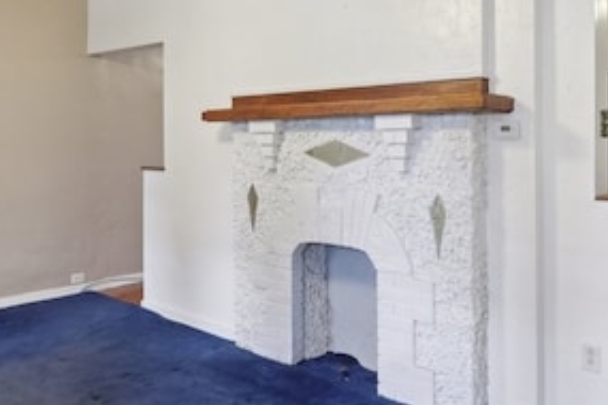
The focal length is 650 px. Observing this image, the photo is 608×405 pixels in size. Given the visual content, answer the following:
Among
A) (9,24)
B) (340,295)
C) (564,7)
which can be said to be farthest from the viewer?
(9,24)

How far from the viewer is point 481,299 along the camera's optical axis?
3.19 m

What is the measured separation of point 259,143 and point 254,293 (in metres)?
0.92

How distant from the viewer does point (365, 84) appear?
3.52 m

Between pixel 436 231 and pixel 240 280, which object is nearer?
pixel 436 231

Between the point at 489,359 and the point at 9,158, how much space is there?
3.78 metres

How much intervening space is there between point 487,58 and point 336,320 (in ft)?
6.17

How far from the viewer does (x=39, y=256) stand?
5218 mm

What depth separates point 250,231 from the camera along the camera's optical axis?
407cm

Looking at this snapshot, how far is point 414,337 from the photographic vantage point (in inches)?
132

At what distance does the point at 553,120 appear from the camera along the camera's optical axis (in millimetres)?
3029

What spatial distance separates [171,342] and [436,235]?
6.56 feet

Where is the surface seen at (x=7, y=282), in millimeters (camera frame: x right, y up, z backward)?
(-2326, -619, -5043)

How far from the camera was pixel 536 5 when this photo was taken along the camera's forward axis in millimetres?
2973

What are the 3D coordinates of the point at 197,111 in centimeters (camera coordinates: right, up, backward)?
(-75, 64, -449)

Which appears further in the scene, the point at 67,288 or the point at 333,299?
the point at 67,288

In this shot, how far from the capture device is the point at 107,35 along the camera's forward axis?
5152 millimetres

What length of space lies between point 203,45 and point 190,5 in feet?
1.08

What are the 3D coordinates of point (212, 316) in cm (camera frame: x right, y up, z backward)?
(-64, -78, -456)

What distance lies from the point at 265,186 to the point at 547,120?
1659 millimetres

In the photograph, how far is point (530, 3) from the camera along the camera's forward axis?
2.96 metres

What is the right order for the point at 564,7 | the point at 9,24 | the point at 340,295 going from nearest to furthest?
the point at 564,7 → the point at 340,295 → the point at 9,24

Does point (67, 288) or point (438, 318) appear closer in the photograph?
point (438, 318)
